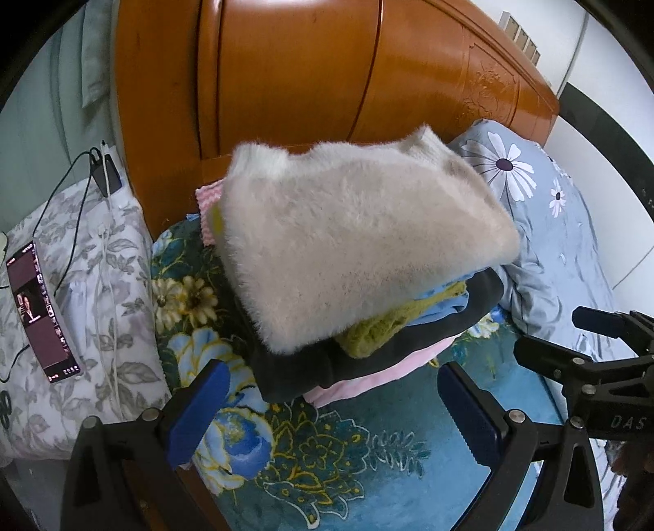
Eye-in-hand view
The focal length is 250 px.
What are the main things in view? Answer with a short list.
clothes pile, bed, headboard, phone, cables, floral bedding, gripper arms

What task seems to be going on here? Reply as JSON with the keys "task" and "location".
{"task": "handling or stacking folded clothes", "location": "on a bed"}

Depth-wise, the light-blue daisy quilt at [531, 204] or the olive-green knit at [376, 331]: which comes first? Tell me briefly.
The closer one is the olive-green knit.

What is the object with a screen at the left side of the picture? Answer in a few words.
a lit phone

